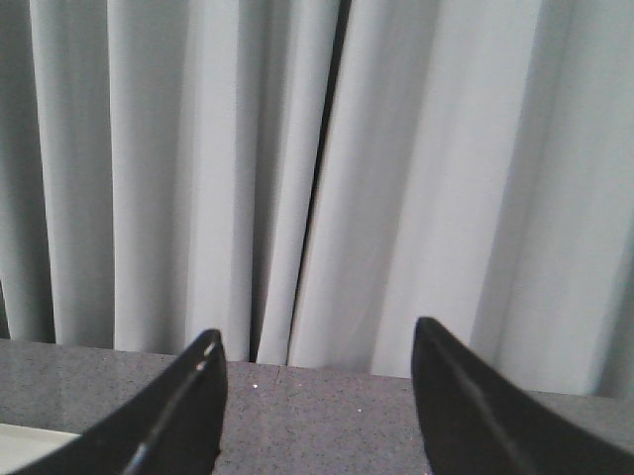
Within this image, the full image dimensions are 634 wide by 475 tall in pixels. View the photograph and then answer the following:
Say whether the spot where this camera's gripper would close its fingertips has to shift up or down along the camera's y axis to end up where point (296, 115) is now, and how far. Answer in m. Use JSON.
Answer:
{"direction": "up", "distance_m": 0.161}

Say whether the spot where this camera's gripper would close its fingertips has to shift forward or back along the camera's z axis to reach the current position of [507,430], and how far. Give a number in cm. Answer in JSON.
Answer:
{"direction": "back", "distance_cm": 4.8}

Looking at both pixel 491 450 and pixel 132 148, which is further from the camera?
pixel 132 148

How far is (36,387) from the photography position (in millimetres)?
583

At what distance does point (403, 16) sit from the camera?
0.56 m

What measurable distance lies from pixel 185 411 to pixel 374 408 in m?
0.55

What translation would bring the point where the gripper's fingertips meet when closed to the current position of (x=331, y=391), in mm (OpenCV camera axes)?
(19, 177, 502)

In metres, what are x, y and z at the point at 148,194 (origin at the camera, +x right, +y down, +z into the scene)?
(-0.212, -0.041, 0.627)

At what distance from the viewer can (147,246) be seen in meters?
0.65

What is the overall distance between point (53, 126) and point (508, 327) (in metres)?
0.65

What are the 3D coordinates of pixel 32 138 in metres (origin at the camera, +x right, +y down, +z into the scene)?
(-0.370, -0.116, 0.647)

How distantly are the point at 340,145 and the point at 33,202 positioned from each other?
424 mm

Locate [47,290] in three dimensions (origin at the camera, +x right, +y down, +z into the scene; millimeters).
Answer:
(-383, 92, 706)

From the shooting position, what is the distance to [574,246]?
62.8 cm

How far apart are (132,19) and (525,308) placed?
616 millimetres

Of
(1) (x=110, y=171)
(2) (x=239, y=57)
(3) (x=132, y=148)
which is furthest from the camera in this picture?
(1) (x=110, y=171)

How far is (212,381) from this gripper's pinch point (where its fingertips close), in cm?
3.1

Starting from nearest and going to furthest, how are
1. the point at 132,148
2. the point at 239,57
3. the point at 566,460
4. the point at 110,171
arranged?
the point at 566,460 < the point at 239,57 < the point at 132,148 < the point at 110,171

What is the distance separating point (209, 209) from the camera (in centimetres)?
61.8

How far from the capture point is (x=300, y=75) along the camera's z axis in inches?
21.94

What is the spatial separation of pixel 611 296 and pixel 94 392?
64.5 cm

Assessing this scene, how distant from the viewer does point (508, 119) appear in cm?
56.3

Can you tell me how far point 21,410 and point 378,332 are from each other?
1.472 ft

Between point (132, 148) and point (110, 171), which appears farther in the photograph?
point (110, 171)

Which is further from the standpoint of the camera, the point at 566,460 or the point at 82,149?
the point at 82,149

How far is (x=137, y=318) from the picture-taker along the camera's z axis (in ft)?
2.18

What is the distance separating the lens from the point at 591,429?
585 millimetres
